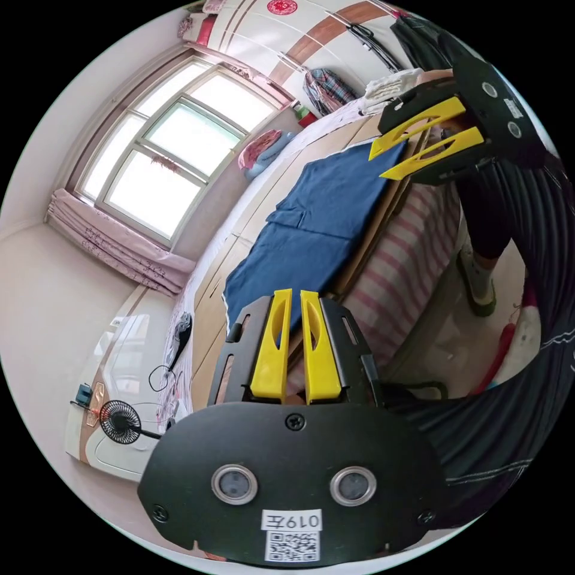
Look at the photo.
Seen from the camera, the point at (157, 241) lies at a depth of 2.83 meters.
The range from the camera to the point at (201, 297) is 1.32 meters.
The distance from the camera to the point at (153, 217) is 2.69 meters.
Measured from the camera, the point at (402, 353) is 0.83 meters away.
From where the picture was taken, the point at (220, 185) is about 2.76 meters away.
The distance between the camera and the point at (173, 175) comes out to 2.54 meters.
